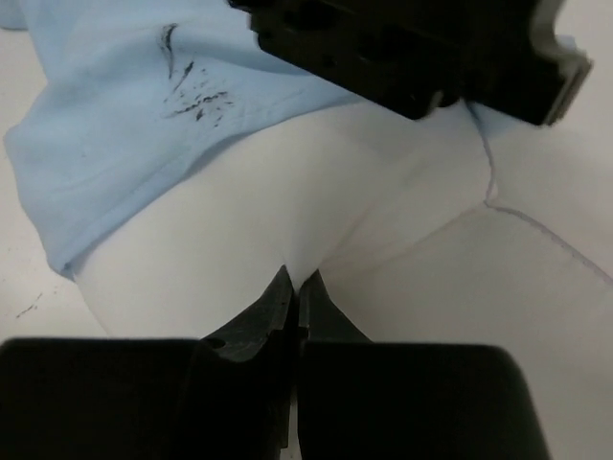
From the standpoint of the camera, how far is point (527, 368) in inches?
11.82

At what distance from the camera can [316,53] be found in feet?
0.260

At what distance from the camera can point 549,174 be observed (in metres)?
0.339

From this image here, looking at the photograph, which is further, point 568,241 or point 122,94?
point 568,241

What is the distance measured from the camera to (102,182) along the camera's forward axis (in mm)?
202

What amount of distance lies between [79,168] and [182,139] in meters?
0.066

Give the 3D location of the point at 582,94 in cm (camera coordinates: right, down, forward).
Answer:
(24.9, -12.4, 34.6)

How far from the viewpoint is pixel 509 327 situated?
0.301 m

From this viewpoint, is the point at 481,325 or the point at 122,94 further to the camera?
the point at 481,325

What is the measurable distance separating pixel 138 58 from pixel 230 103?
0.059 m

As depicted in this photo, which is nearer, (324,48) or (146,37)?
(324,48)

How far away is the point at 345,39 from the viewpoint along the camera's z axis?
0.238ft

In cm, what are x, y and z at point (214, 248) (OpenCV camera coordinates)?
(-5.3, 1.1, 19.6)

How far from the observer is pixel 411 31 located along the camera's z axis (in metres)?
0.063

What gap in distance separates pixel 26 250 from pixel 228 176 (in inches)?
14.62

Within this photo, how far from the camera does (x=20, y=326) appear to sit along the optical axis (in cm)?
41.3

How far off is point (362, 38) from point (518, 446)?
0.219 ft

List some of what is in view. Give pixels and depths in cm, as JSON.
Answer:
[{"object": "blue pillowcase", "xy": [144, 125], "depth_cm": 20.2}]
